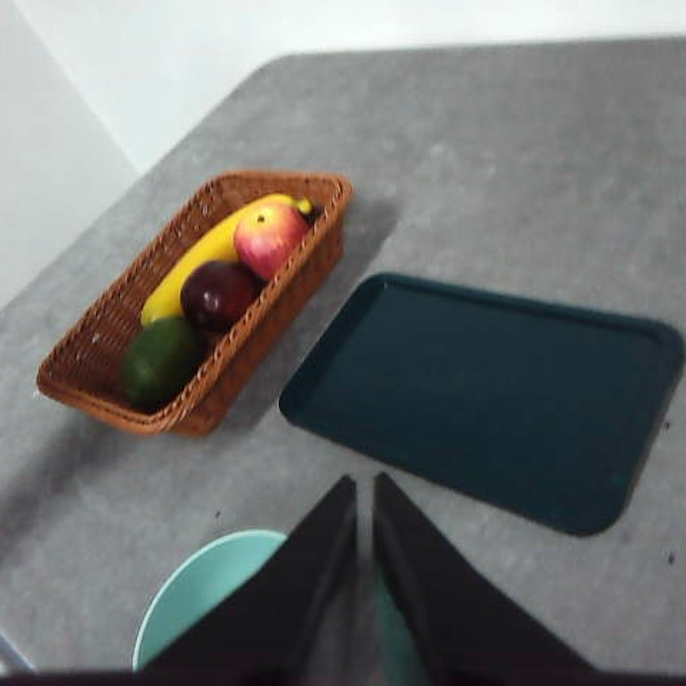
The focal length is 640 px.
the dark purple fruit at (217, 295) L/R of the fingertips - left
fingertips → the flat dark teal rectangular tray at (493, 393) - 13.4 inches
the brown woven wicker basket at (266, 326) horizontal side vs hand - left
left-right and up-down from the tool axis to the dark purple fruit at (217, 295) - 4.8 inches left; 3.5 inches down
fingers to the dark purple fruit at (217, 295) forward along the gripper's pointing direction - 16.5 inches
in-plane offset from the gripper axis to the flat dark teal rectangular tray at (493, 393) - 3.6 inches right; 4.9 inches down
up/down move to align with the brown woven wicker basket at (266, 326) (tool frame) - 4.4 inches down
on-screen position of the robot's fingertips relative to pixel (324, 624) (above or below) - above
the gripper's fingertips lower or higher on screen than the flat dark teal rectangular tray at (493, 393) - lower
